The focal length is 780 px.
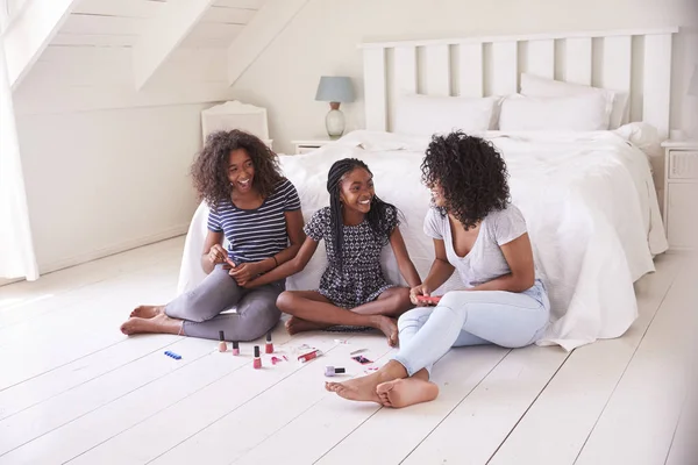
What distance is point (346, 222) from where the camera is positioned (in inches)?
107

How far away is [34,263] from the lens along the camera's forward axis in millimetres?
3559

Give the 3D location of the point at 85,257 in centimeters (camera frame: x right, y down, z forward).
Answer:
(-140, 13, 415)

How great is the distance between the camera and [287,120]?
16.6ft

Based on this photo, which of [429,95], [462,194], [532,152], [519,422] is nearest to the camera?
[519,422]

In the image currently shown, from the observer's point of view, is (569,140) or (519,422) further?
(569,140)

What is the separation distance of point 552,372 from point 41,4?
2754 mm

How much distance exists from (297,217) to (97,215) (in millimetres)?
1812

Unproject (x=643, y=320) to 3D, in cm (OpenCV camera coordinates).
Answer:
(101, 30, 269)

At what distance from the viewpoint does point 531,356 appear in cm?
239

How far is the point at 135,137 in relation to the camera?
14.7 ft

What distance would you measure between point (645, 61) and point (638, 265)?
1.45 m

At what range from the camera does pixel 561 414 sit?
197 cm

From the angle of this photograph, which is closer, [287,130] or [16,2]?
[16,2]

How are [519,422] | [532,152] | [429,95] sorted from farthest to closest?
[429,95] > [532,152] > [519,422]

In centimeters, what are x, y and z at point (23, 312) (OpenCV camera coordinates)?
(-134, 33, 323)

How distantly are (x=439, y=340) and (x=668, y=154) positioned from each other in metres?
2.12

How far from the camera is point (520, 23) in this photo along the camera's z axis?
13.9 feet

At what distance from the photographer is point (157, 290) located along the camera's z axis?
11.4 feet

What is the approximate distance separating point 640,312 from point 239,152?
1532 mm

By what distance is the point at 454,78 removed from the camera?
14.6 ft

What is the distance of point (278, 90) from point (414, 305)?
2.76m

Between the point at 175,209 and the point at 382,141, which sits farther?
the point at 175,209
